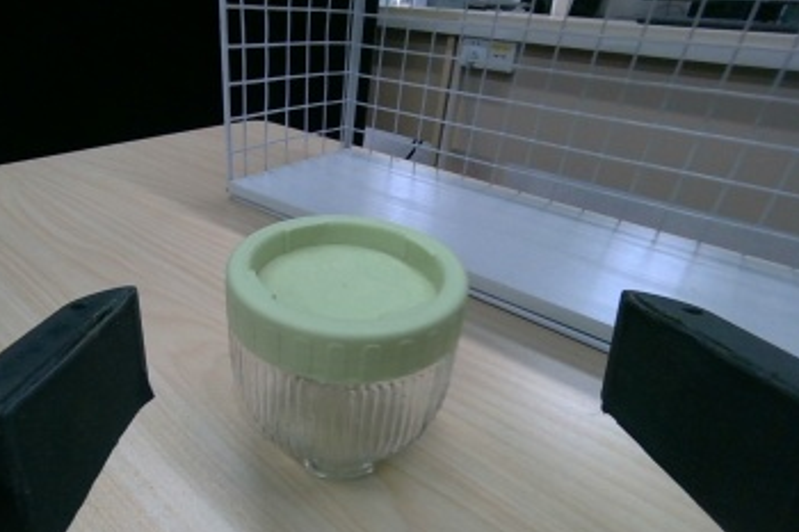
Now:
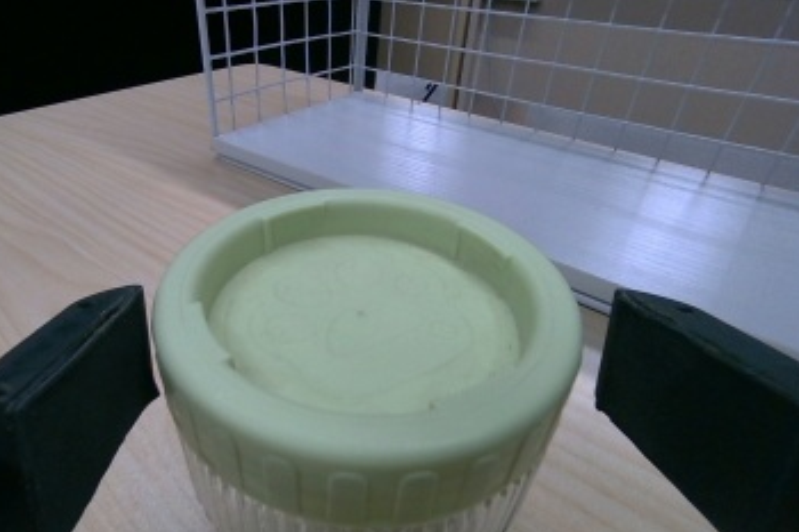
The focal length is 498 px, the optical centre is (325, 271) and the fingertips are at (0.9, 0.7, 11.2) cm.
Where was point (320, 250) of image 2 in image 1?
[320, 251]
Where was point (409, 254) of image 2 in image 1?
[376, 256]
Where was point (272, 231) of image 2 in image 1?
[290, 239]
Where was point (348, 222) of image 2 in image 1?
[338, 236]
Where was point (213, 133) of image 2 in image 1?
[228, 178]
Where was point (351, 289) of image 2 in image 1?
[339, 273]
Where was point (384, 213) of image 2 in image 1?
[361, 230]
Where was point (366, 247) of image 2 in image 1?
[349, 251]
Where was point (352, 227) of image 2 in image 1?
[341, 239]
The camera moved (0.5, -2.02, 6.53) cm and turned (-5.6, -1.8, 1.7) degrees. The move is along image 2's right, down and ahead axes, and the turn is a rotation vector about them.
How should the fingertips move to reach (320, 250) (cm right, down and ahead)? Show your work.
Same point in image 1: (320, 251)
Lens distortion: small
With the camera's turn undone = (320, 251) rotated by (5.6, 1.8, -1.7) degrees = (334, 202)
Parallax in y = 202 - 250 = -48 px
Pixels from centre = 202 - 271 = -69 px
Depth = (focal length * move down - pixels from centre * move ahead) / parallax = (498 * (-2.02) - (-69) * 6.53) / (-48) = (-1005.96 - (-450.57)) / (-48) = -555.39 / (-48) = 11.6 cm
Right of the camera = (x - centre x) * depth / focal length = (320 - 325) * 11.6 / 498 = -0.1 cm
Down from the camera = (y - centre y) * depth / focal length = (250 - 271) * 11.6 / 498 = -0.5 cm
From the fingertips = (right, down, depth) - fingertips = (-0.1, -0.5, 11.6) - (0.9, 0.7, 11.2) = (-1.0, -1.2, 0.4) cm
Would the fingertips close on that exact spot? maybe
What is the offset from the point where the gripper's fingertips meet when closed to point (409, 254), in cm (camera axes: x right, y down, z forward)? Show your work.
Same point in image 1: (376, 256)
Lens distortion: small
With the camera's turn undone = (376, 256) rotated by (5.6, 1.8, -1.7) degrees = (391, 205)
Parallax in y = 205 - 254 = -49 px
Pixels from centre = 205 - 271 = -66 px
Depth = (focal length * move down - pixels from centre * move ahead) / parallax = (498 * (-2.02) - (-66) * 6.53) / (-49) = (-1005.96 - (-430.98)) / (-49) = -574.98 / (-49) = 11.7 cm
Right of the camera = (x - centre x) * depth / focal length = (409 - 325) * 11.7 / 498 = 2.0 cm
Down from the camera = (y - centre y) * depth / focal length = (254 - 271) * 11.7 / 498 = -0.4 cm
From the fingertips = (right, down, depth) - fingertips = (2.0, -0.4, 11.7) - (0.9, 0.7, 11.2) = (1.1, -1.1, 0.5) cm
Would the fingertips close on that exact spot? maybe
